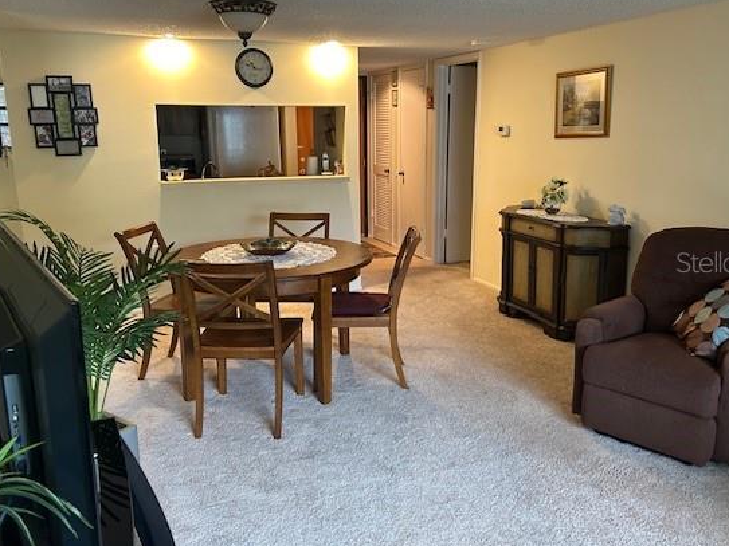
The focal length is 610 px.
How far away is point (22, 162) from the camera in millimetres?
4389

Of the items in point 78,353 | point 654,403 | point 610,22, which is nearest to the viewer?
point 78,353

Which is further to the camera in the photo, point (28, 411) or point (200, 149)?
point (200, 149)

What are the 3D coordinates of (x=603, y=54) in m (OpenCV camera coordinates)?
(1.62, -1.49, 4.11)

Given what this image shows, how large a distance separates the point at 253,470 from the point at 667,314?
7.13ft

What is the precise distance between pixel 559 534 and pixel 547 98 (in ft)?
11.3

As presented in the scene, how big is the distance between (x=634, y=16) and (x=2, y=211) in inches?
158

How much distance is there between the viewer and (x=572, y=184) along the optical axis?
4521mm

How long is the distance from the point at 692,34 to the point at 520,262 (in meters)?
1.87

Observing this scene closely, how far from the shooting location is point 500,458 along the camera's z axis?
273cm

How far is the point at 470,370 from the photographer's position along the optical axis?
3.73 meters

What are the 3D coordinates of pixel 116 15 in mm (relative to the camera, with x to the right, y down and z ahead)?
(-1457, -1514, 3595)

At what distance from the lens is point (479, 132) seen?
5.58 meters

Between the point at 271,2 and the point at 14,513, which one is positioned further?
the point at 271,2

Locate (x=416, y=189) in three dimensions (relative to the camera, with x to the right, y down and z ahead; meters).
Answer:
(0.57, -0.91, 6.69)

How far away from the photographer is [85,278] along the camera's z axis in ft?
5.94

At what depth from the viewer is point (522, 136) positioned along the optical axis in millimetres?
4989

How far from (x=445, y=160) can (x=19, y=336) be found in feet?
18.4

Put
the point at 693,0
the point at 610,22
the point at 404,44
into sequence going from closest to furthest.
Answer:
the point at 693,0
the point at 610,22
the point at 404,44

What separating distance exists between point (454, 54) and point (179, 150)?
105 inches

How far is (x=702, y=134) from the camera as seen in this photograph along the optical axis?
3476 millimetres

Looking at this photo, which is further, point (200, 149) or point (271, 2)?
point (200, 149)

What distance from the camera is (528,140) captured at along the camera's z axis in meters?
4.93
